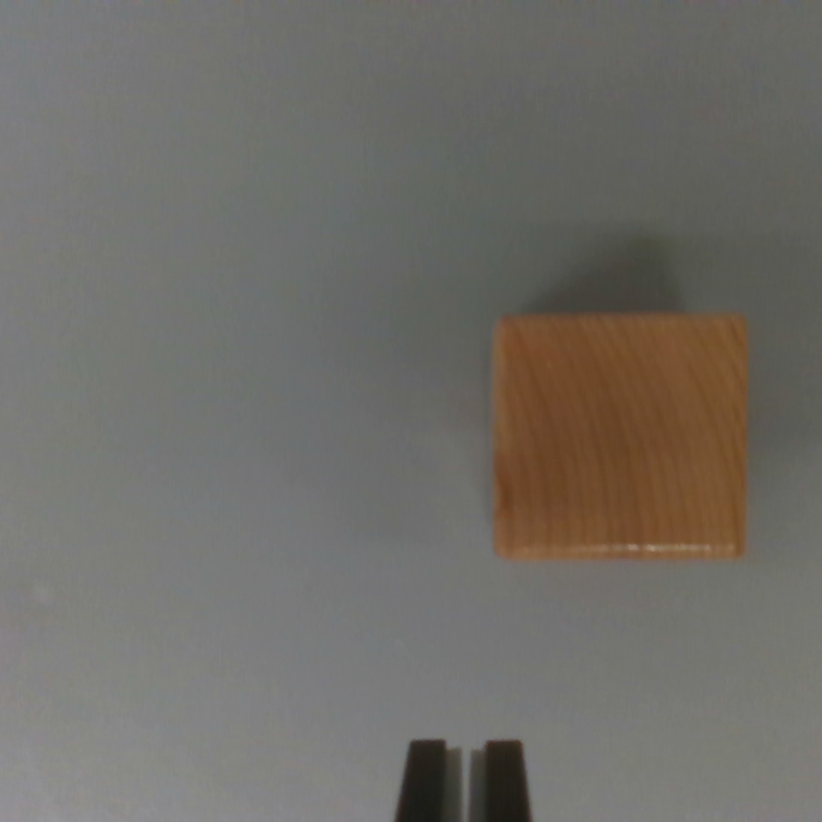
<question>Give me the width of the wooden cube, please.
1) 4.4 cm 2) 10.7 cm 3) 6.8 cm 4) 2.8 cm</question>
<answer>1</answer>
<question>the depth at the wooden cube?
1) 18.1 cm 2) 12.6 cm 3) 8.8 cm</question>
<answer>1</answer>
